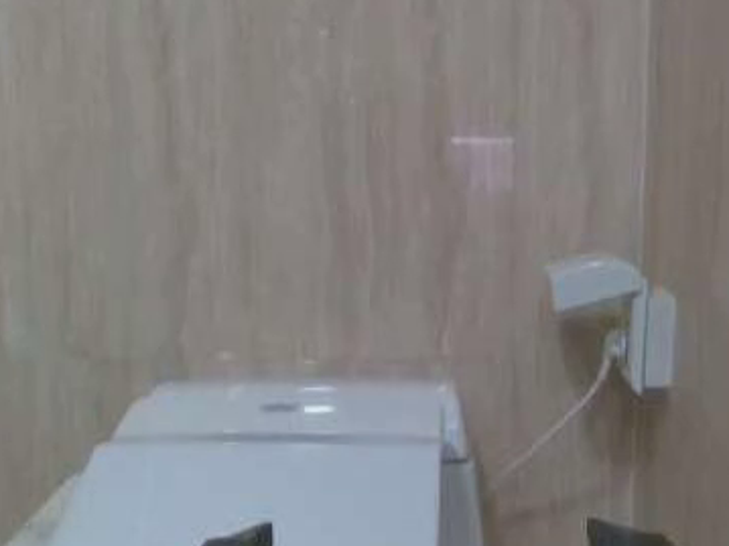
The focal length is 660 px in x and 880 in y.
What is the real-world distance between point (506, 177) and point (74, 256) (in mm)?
681

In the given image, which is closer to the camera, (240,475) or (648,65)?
(240,475)

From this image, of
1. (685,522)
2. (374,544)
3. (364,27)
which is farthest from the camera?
(364,27)

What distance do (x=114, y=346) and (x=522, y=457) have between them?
0.66 m

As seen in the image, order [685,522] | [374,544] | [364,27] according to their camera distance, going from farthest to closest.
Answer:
1. [364,27]
2. [685,522]
3. [374,544]

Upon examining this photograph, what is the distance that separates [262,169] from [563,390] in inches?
20.59

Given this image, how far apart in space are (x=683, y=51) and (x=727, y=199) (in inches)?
8.66

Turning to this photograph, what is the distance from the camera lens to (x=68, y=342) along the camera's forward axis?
3.543ft

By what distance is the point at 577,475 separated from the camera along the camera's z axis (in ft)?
3.21

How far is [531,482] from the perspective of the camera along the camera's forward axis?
39.04 inches

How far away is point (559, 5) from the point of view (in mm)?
942

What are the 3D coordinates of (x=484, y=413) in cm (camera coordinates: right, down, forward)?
(18.5, 16.2, 99.3)

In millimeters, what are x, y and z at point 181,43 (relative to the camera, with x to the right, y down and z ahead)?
(-276, -260, 1053)

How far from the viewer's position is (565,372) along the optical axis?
0.97 metres

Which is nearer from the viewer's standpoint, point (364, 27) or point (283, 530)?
point (283, 530)

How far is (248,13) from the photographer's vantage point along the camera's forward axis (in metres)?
1.03

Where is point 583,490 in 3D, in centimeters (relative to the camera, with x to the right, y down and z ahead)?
(33.9, 25.1, 97.9)

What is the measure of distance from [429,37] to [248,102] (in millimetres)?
284

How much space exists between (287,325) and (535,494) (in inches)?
17.03

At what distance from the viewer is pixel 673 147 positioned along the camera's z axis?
0.90 metres

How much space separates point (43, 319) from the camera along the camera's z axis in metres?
1.08

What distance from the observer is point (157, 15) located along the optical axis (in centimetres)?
105.7

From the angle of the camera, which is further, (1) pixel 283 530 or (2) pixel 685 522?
(2) pixel 685 522
